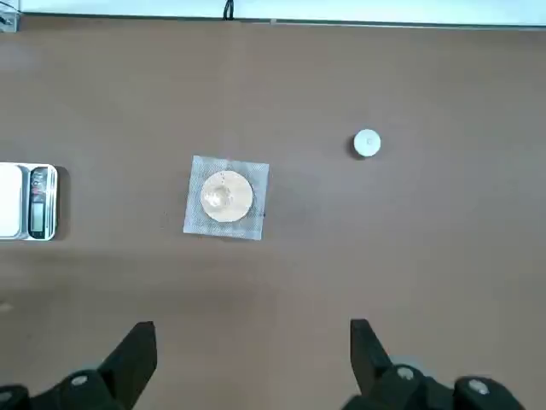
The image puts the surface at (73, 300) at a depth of 0.656 m.
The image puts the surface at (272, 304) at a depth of 0.662 m.
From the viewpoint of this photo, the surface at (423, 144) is 0.670 m away.
